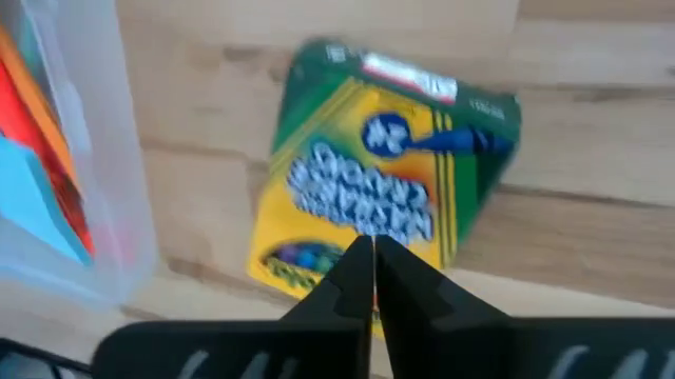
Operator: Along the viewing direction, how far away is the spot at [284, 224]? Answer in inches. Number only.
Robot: 5.2
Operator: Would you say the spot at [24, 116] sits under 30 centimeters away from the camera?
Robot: Yes.
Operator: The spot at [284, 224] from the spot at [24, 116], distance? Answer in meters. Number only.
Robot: 0.126
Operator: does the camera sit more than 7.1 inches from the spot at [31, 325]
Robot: Yes.
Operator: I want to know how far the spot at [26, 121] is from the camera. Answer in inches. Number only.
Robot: 5.9
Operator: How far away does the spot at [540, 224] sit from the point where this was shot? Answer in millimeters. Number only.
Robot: 130
